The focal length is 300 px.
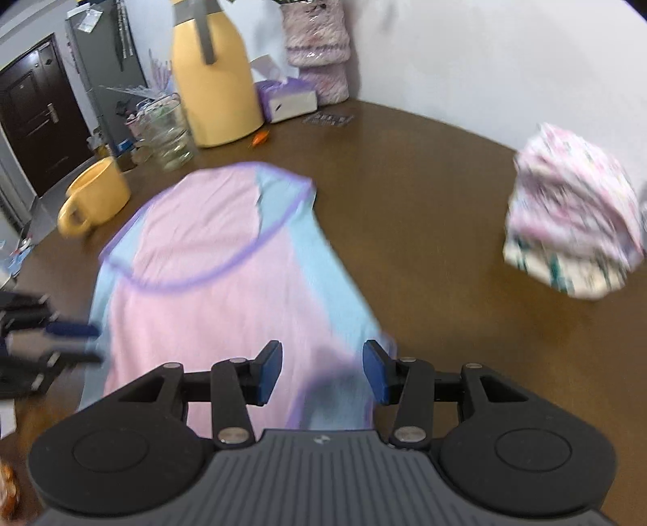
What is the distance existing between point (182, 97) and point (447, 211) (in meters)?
0.467

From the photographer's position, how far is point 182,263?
0.295m

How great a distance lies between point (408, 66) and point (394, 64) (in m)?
0.035

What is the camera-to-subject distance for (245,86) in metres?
0.445

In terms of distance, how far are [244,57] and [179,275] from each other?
1.311 ft

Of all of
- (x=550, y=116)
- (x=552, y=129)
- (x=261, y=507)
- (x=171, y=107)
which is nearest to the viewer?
(x=261, y=507)

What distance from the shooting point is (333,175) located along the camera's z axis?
1.223 ft

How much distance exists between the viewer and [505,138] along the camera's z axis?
15.76 inches

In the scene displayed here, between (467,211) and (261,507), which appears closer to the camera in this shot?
(261,507)

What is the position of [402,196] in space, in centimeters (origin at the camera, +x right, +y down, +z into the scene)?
(9.0, -8.9, 32.9)

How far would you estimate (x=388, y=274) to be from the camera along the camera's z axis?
0.849ft

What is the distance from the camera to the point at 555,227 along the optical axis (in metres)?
0.188

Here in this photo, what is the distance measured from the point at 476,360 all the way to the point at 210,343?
0.677 ft

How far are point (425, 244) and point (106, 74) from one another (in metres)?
2.893

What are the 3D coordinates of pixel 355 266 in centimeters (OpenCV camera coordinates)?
(2.9, -0.7, 26.9)

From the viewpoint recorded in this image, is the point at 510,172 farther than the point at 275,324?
Yes

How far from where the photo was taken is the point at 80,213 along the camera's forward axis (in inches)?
14.28

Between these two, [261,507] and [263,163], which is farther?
[263,163]

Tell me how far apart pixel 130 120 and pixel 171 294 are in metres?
2.513

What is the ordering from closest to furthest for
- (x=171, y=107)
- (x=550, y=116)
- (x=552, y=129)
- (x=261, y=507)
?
(x=261, y=507) → (x=552, y=129) → (x=550, y=116) → (x=171, y=107)

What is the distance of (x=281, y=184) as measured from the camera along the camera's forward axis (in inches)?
14.43

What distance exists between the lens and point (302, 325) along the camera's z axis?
0.228 meters

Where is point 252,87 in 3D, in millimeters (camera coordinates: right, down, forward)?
(-129, -341, 465)
